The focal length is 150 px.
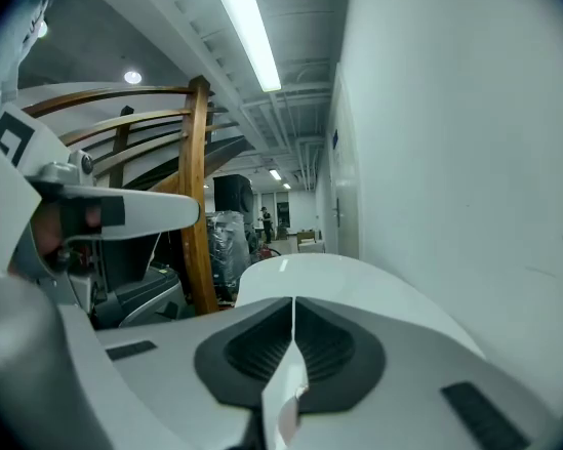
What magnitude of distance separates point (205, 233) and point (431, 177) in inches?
45.72

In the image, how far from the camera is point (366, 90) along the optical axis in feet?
1.478

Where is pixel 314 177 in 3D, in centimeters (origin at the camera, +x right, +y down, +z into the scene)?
(67.2, -98.0, 307.0)

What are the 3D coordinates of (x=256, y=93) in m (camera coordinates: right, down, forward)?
(-0.280, -1.361, 1.318)

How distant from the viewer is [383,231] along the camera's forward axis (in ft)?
1.695

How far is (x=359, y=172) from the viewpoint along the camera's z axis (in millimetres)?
721

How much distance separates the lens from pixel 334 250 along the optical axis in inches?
69.56

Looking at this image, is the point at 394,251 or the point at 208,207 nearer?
the point at 394,251

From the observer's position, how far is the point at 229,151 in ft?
5.073

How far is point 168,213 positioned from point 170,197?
1.1cm

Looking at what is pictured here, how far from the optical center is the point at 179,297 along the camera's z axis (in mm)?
715

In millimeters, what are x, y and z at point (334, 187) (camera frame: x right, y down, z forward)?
(542, -390, 1496)

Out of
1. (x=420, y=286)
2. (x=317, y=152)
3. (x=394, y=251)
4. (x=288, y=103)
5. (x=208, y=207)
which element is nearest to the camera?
(x=420, y=286)

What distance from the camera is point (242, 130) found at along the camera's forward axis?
5.718 ft

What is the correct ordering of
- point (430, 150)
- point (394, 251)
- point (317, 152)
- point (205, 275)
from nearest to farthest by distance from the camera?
point (430, 150)
point (394, 251)
point (205, 275)
point (317, 152)

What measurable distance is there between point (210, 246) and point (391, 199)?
1.344m

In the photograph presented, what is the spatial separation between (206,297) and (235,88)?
184.7 cm

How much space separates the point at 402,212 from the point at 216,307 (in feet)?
4.139

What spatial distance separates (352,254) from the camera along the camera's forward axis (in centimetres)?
100.0

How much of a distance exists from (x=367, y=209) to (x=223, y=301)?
142.6 centimetres

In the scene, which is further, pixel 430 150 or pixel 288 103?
pixel 288 103

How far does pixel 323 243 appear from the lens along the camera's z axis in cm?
310.6

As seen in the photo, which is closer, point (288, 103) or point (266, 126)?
point (288, 103)
